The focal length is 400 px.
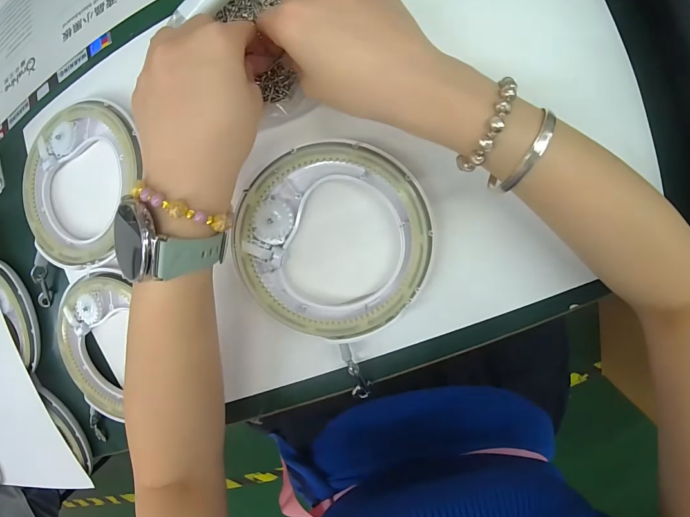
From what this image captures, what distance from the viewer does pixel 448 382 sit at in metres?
0.372

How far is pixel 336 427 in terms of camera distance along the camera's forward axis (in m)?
0.397

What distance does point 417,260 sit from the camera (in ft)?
0.825

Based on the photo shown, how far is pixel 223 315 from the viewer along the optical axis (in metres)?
0.295

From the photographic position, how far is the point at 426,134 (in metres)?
0.177

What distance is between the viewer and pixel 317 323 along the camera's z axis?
0.263 m

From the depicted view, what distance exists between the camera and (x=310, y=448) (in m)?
0.412

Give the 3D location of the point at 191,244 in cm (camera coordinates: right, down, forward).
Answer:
(-7.0, -0.8, 17.1)

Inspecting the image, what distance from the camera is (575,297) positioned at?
27.6cm

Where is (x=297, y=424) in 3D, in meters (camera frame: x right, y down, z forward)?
(-0.059, 0.196, 0.439)

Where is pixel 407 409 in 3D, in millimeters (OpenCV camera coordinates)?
(60, 145, 358)

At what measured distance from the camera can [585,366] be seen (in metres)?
1.066
